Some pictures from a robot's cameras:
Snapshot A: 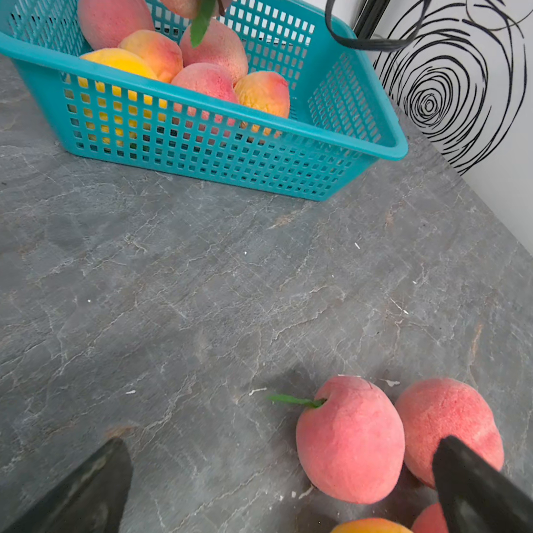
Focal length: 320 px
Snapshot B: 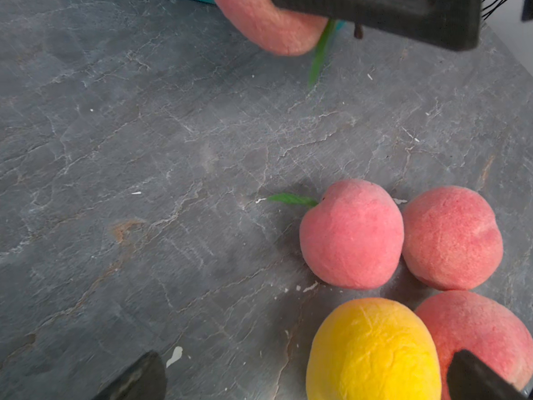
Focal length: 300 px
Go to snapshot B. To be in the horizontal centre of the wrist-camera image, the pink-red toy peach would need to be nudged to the left.
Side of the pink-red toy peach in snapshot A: left.
